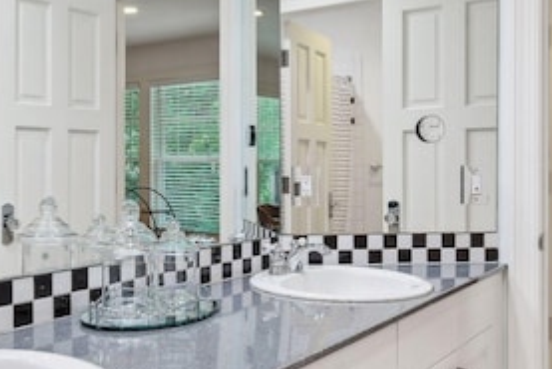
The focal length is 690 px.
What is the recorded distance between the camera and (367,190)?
2.34 meters

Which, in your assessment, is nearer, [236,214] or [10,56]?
[10,56]

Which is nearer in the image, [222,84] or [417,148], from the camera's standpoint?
[222,84]

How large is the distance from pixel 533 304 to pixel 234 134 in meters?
1.09

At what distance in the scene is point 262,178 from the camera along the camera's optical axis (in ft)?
7.27

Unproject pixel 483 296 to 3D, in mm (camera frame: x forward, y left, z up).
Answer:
(2123, -603, -329)

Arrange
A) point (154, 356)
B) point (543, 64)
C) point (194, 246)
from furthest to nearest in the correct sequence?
1. point (543, 64)
2. point (194, 246)
3. point (154, 356)

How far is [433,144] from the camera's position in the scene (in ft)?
7.73

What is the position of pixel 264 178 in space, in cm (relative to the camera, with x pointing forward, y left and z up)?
(222, 4, 2)

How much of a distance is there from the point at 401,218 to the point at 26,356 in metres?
1.50

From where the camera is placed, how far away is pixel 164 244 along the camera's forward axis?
1.71 meters

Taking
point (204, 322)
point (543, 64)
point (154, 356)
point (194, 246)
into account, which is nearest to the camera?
point (154, 356)

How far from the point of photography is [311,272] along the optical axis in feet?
6.81

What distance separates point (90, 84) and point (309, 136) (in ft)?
3.04

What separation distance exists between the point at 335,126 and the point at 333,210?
28 cm

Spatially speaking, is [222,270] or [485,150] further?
[485,150]

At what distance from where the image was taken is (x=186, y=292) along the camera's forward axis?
1.63 meters

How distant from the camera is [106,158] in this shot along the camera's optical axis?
1614 millimetres

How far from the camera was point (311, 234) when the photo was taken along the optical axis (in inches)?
90.8

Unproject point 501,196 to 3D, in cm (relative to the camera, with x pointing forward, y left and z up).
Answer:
(231, -72, -4)

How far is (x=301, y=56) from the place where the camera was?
229 cm

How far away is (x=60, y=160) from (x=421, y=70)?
4.33ft

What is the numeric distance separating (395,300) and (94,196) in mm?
761
